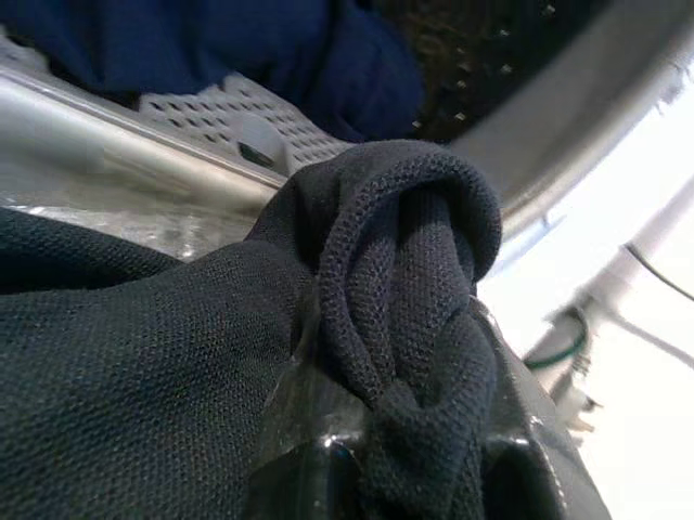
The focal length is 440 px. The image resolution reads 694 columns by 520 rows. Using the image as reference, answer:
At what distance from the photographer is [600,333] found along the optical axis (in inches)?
15.28

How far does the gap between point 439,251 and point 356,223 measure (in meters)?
0.013

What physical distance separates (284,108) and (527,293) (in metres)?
0.173

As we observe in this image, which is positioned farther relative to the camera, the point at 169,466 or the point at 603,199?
the point at 603,199

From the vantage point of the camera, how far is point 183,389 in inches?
2.49

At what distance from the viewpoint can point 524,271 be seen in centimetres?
24.7

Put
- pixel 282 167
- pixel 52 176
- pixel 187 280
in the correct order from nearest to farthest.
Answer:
pixel 187 280 < pixel 52 176 < pixel 282 167

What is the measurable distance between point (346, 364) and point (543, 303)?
0.256 meters

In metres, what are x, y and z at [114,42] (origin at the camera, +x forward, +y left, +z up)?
(0.121, 0.067, 0.060)

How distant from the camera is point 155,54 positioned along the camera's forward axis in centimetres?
13.3

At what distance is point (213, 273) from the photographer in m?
0.084

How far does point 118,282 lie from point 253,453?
0.160ft

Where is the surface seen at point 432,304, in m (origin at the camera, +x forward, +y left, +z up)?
(0.060, -0.010, -0.006)

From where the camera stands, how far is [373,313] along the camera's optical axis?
0.060m

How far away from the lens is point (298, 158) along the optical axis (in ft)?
0.624

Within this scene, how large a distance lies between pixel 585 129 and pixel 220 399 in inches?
8.89

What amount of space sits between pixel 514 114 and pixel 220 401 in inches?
9.97

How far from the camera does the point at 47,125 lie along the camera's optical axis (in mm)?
108

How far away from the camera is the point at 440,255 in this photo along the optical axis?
0.064m

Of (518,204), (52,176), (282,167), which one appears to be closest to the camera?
(52,176)

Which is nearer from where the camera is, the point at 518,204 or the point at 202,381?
the point at 202,381

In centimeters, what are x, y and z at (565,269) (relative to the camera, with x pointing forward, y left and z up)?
(26.4, -12.5, -0.6)

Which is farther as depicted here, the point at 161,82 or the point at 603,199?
the point at 603,199
